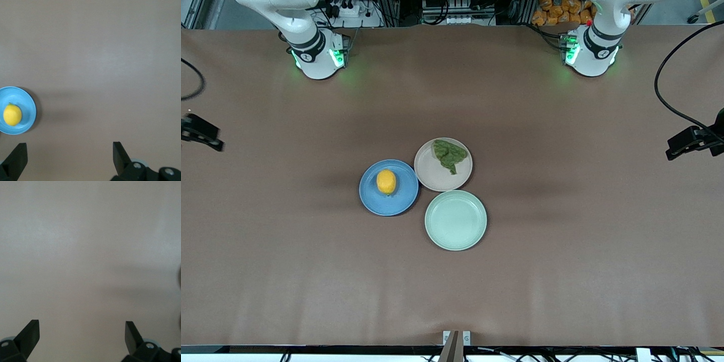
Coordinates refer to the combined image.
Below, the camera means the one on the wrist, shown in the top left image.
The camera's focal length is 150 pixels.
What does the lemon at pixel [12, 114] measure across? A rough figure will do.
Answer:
73 millimeters.
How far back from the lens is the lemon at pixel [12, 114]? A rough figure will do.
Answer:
550 millimeters.
